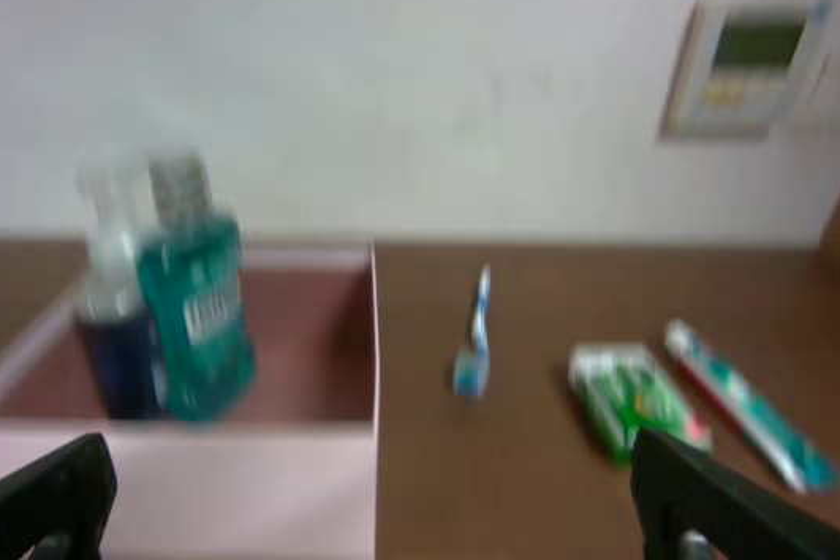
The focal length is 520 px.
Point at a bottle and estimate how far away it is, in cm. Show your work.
Location: (190, 260)
Endpoints: (144, 293), (238, 281)
Size in the image = √((238 − 144)² + (293 − 281)²) = 95 px
Physical size ≈ 5.8 cm
Depth = focal length × physical size / size in the image = 520 × 5.8 / 95 = 31.7 cm
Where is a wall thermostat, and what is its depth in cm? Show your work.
Location: (752, 43)
Endpoints: (677, 69), (810, 69)
Size in the image = 810 − 677 = 133 px
Physical size ≈ 13.5 cm
Depth = focal length × physical size / size in the image = 520 × 13.5 / 133 = 52.8 cm
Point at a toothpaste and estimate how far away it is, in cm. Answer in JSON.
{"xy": [809, 473], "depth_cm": 30.2}
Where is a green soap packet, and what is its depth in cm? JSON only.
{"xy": [622, 385], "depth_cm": 34.3}
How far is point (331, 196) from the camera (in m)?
0.61
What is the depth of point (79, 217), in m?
0.64
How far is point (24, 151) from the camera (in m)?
0.59
